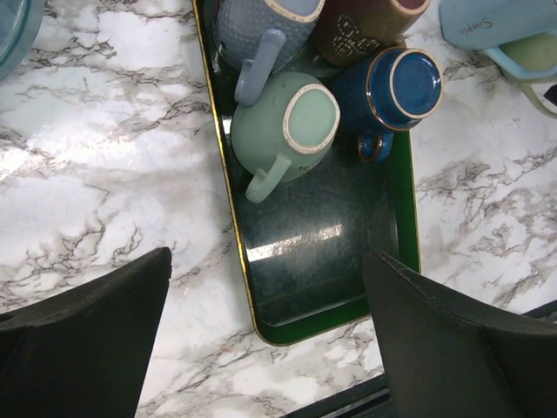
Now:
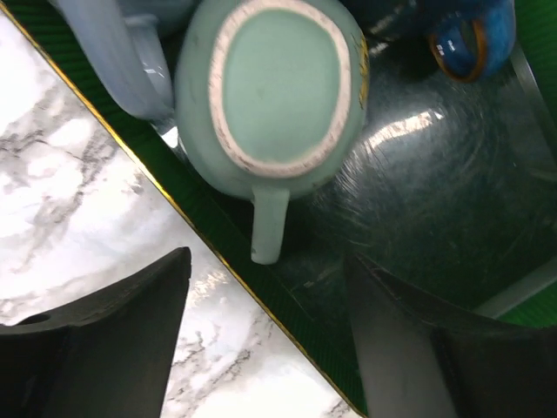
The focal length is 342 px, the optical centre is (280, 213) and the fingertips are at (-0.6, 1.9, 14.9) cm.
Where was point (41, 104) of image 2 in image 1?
[168, 69]
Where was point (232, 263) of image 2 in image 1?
[232, 197]
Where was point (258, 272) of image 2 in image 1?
[239, 210]
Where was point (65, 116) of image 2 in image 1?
[177, 80]
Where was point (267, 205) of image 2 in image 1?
[280, 164]
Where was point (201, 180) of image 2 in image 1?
[230, 150]
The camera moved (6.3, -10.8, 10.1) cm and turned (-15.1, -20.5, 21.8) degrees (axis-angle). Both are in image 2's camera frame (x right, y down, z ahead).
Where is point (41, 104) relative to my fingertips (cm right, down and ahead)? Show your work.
In image 1: (168, 69)
Lens distortion: small
Without the rotation = (168, 69) rotated by (15.1, 20.5, -21.8) degrees = (221, 2)
Shift in x = 221 - 41 = 180 px
Pixels from centre = 221 - 280 = -59 px
Depth = (focal length · move right - pixels from centre · move ahead) / shift = (342 · 6.3 - (-59) · 10.1) / 180 = (2154.6 - (-595.9)) / 180 = 2750.5 / 180 = 15.3 cm
Right of the camera ≈ -10.9 cm
Down from the camera ≈ -4.9 cm
Offset = (right, down, depth) - fingertips = (-10.9, -4.9, 15.3) - (-0.6, 1.9, 14.9) = (-10.3, -6.8, 0.4) cm
Is that point where the fingertips would close? no
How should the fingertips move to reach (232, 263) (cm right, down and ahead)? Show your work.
In image 1: (232, 197)
Lens distortion: small
Without the rotation = (232, 197) rotated by (15.1, 20.5, -21.8) degrees = (333, 100)
Shift in y = 100 - 263 = -163 px
Pixels from centre = 100 - 213 = -113 px
Depth = (focal length · move down - pixels from centre · move ahead) / shift = (342 · (-10.8) - (-113) · 10.1) / (-163) = (-3693.6 - (-1141.3)) / (-163) = -2552.3 / (-163) = 15.7 cm
Right of the camera = (x - centre x) · depth / focal length = (232 - 280) · 15.7 / 342 = -2.2 cm
Down from the camera = (y - centre y) · depth / focal length = (263 - 213) · 15.7 / 342 = 2.3 cm
Offset = (right, down, depth) - fingertips = (-2.2, 2.3, 15.7) - (-0.6, 1.9, 14.9) = (-1.6, 0.4, 0.8) cm
Is that point where the fingertips would close? yes
